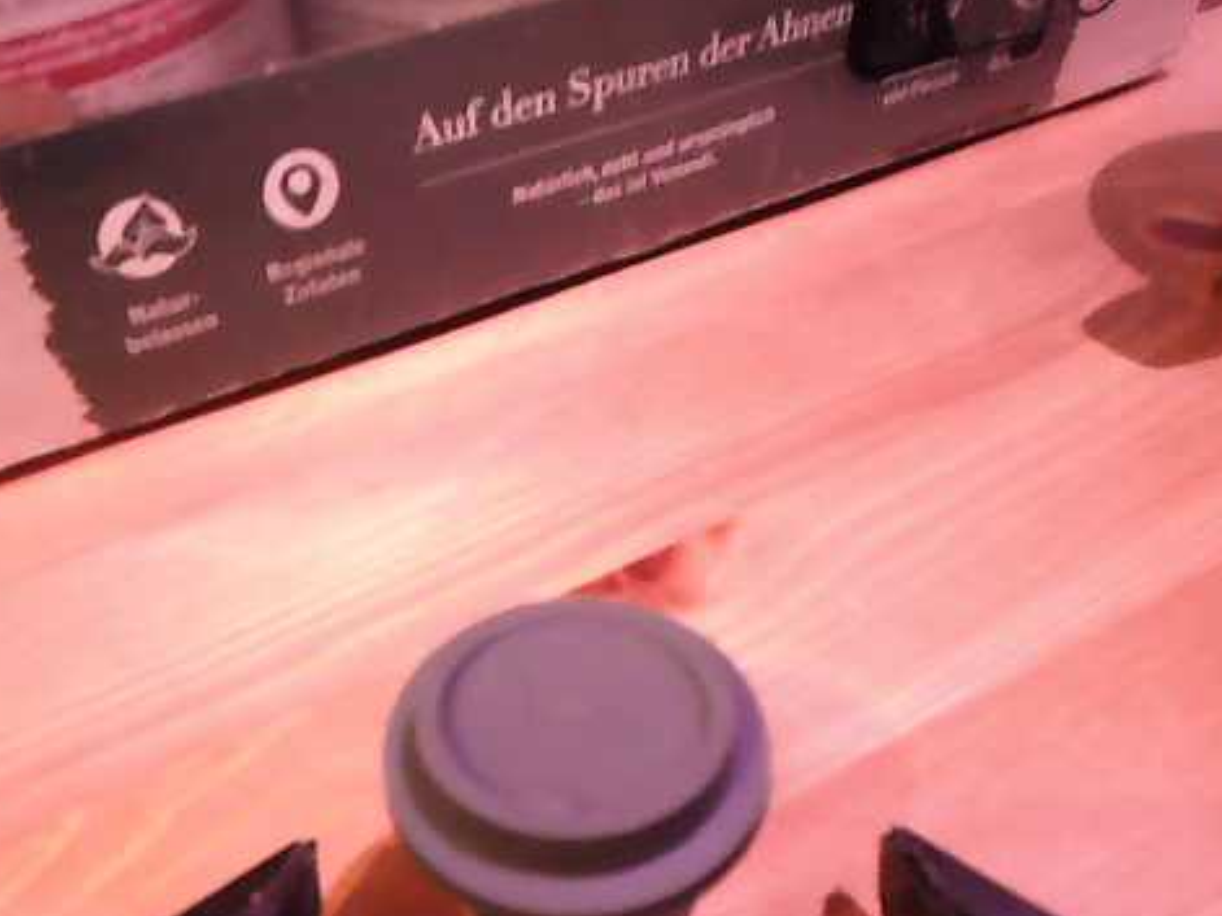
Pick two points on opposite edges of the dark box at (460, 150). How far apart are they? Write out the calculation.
Real size ≈ 4.8 cm
Edge pixels: (430, 37), (501, 299)
Apparent size = √((501 - 430)² + (299 - 37)²) = 271 px
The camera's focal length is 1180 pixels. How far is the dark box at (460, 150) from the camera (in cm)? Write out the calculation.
Depth = focal length · real size / apparent size = 1180 · 4.8 / 271 = 20.9 cm
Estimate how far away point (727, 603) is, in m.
0.168
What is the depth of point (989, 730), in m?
0.151
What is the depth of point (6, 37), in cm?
15.2
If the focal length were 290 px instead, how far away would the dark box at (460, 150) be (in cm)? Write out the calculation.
Depth = focal length · real size / apparent size = 290 · 4.8 / 271 = 5.1 cm
